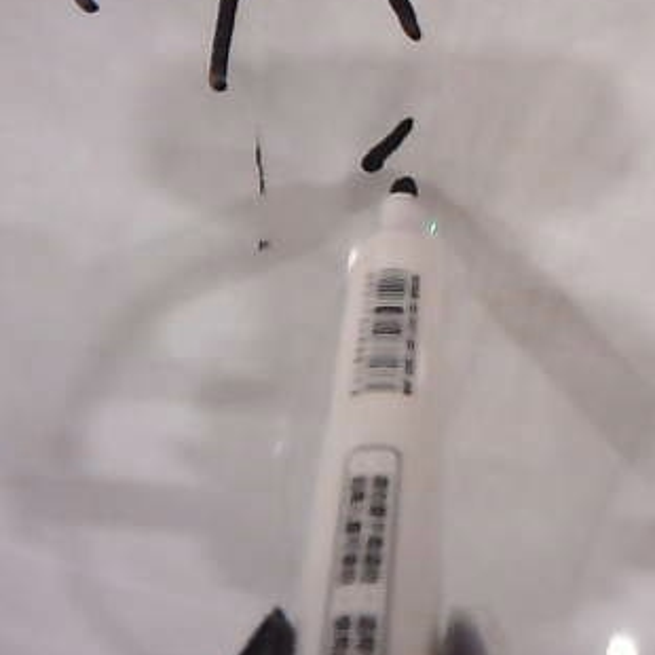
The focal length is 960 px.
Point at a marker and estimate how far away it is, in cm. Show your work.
Position in the image: (372, 442)
Edge pixels: (318, 478), (438, 481)
Apparent size = √((438 - 318)² + (481 - 478)²) = 120 px
Actual size ≈ 1.3 cm
Distance = focal length × actual size / apparent size = 960 × 1.3 / 120 = 10.4 cm
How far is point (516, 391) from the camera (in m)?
0.19
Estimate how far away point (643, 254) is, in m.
0.17
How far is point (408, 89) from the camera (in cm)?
15.7
